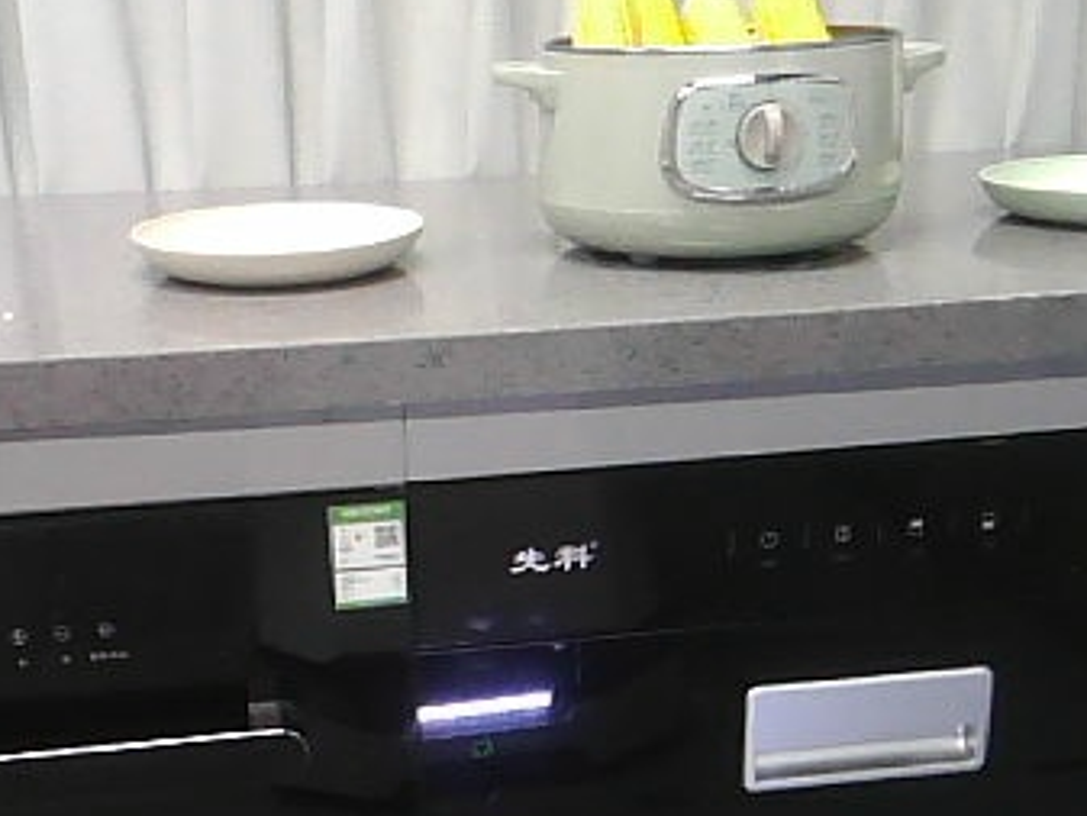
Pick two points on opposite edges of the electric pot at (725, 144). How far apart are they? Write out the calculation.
Actual span ≈ 23.1 cm
Endpoints: (543, 153), (901, 136)
Span in the image = sqrt((901 - 543)^2 + (153 - 136)^2) = 358 px
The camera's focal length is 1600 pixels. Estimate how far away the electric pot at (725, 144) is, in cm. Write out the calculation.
Depth = focal length * actual span / span in the image = 1600 * 23.1 / 358 = 103.2 cm
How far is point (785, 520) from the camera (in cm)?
98.4
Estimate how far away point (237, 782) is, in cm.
97.2
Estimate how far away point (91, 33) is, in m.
1.41
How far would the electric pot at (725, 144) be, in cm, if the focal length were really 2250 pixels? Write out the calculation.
Depth = focal length * actual span / span in the image = 2250 * 23.1 / 358 = 145.2 cm
